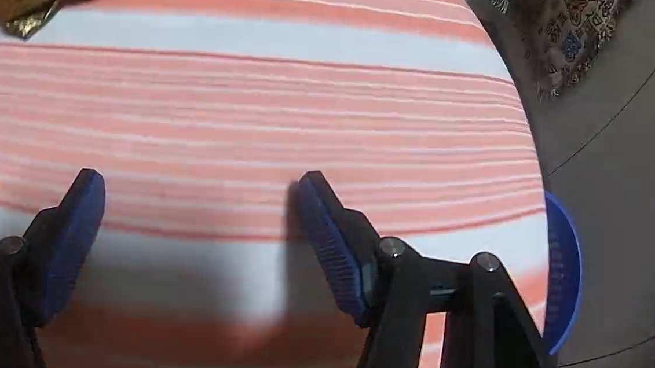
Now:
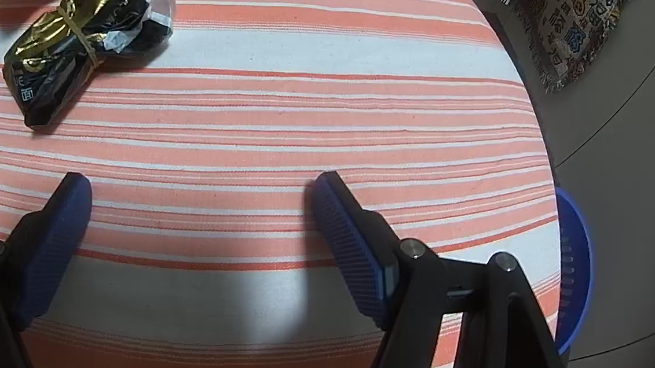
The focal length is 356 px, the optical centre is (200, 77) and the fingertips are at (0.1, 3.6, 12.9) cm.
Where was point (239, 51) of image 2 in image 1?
[236, 38]
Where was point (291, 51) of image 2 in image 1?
[289, 41]
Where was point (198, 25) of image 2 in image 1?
[198, 13]
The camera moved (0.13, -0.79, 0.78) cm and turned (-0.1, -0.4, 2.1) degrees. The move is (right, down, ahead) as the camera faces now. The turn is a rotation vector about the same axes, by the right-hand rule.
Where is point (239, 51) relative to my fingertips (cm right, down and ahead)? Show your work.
In image 1: (236, 38)
Lens distortion: small
Without the rotation = (236, 38) rotated by (0.1, 0.4, -2.1) degrees = (237, 36)
Disparity in y = 36 - 51 = -15 px
Pixels from centre = 36 - 77 = -41 px
Depth = (focal length * move down - pixels from centre * move ahead) / disparity = (356 * (-0.79) - (-41) * 0.78) / (-15) = (-281.24 - (-31.98)) / (-15) = -249.26 / (-15) = 16.6 cm
Right of the camera = (x - centre x) * depth / focal length = (239 - 200) * 16.6 / 356 = 1.8 cm
Down from the camera = (y - centre y) * depth / focal length = (51 - 77) * 16.6 / 356 = -1.2 cm
Offset = (right, down, depth) - fingertips = (1.8, -1.2, 16.6) - (0.1, 3.6, 12.9) = (1.7, -4.8, 3.7) cm
Between the fingers? no
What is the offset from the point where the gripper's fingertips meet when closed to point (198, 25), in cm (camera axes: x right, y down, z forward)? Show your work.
In image 1: (198, 13)
Lens distortion: small
Without the rotation = (198, 13) rotated by (0.1, 0.4, -2.1) degrees = (198, 12)
Disparity in y = 12 - 25 = -13 px
Pixels from centre = 12 - 77 = -65 px
Depth = (focal length * move down - pixels from centre * move ahead) / disparity = (356 * (-0.79) - (-65) * 0.78) / (-13) = (-281.24 - (-50.7)) / (-13) = -230.54 / (-13) = 17.7 cm
Right of the camera = (x - centre x) * depth / focal length = (198 - 200) * 17.7 / 356 = -0.1 cm
Down from the camera = (y - centre y) * depth / focal length = (25 - 77) * 17.7 / 356 = -2.6 cm
Offset = (right, down, depth) - fingertips = (-0.1, -2.6, 17.7) - (0.1, 3.6, 12.9) = (-0.2, -6.2, 4.8) cm
Between the fingers? no
